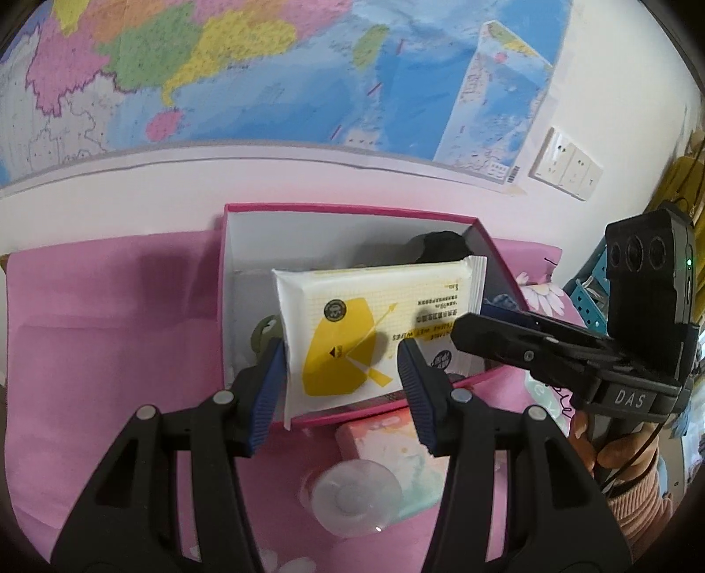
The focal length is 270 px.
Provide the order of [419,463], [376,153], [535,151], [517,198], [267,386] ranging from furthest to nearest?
[517,198], [535,151], [376,153], [419,463], [267,386]

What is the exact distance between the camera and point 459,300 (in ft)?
0.463

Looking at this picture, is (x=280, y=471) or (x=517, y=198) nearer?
(x=280, y=471)

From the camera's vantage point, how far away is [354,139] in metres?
0.233

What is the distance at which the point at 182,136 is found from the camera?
0.605 feet

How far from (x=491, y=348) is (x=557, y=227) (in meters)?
0.511

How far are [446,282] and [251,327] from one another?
188mm

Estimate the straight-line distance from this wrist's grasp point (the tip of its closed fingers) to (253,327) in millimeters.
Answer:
147

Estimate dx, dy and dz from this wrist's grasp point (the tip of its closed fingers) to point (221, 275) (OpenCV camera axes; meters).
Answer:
(-0.083, -0.036, 0.045)

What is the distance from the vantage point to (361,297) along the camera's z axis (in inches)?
4.64

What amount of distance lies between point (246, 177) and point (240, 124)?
0.055 metres

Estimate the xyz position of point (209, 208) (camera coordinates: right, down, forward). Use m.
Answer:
(-0.136, -0.071, 0.248)

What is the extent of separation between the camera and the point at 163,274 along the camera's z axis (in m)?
0.246

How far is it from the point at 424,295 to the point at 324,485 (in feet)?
0.337

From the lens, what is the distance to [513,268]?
17.22 inches

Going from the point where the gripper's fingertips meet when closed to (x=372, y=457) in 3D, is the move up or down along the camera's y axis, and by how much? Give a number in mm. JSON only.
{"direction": "down", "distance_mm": 87}

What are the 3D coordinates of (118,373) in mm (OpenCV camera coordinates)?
(-217, 94, 184)

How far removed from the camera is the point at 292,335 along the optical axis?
109mm

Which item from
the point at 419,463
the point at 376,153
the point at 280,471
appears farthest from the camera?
the point at 376,153

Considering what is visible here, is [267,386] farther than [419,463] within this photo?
No

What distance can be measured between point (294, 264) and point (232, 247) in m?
0.071

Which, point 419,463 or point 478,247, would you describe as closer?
point 419,463

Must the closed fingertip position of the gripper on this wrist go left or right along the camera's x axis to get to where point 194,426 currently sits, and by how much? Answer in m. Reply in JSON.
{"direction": "left", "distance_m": 0.040}

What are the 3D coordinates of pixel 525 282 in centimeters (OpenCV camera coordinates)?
(38.6, 1.1, 48.0)

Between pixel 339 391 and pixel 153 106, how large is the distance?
255mm

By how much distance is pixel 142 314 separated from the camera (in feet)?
0.777

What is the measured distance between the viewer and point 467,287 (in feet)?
0.464
